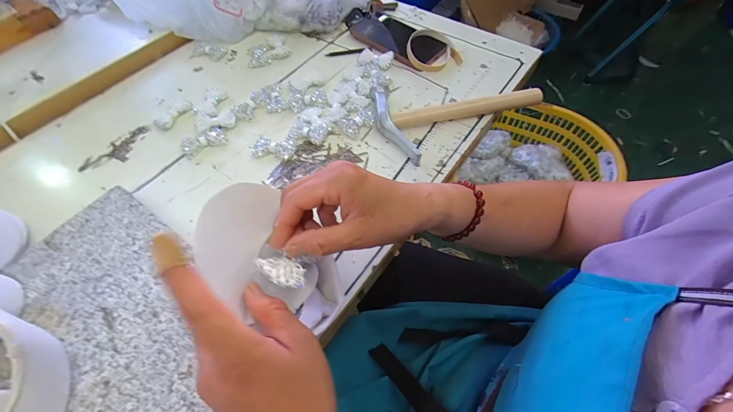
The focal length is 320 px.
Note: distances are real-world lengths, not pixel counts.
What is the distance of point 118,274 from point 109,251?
0.033 m

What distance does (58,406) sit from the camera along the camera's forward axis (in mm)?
258

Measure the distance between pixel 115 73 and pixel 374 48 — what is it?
44.0cm

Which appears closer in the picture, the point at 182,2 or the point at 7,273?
the point at 7,273

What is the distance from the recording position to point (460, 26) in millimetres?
567

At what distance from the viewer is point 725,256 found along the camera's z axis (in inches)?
7.46

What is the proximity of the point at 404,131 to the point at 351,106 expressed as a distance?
89mm

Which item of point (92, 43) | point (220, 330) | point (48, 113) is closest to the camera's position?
point (220, 330)

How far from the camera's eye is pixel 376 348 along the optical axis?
47.6 cm

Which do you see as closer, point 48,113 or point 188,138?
point 188,138

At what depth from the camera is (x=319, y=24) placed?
0.547m

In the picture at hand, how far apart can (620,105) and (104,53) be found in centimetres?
204.5

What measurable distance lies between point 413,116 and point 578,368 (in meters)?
0.332

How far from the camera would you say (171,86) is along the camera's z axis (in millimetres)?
525

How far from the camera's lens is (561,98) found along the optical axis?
1.615 m

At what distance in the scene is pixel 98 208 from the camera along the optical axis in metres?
0.366

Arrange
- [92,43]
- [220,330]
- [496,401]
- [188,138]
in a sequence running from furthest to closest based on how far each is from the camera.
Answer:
[92,43], [188,138], [496,401], [220,330]

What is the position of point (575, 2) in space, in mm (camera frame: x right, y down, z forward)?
(1247, -1213, 1889)

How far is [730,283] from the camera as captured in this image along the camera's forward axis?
6.98 inches

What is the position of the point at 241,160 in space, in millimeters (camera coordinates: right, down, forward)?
(-169, -62, 430)

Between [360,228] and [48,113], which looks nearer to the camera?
[360,228]

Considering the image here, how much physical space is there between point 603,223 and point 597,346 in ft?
0.452

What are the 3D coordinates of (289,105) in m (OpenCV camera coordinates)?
(-0.115, -0.150, 0.472)
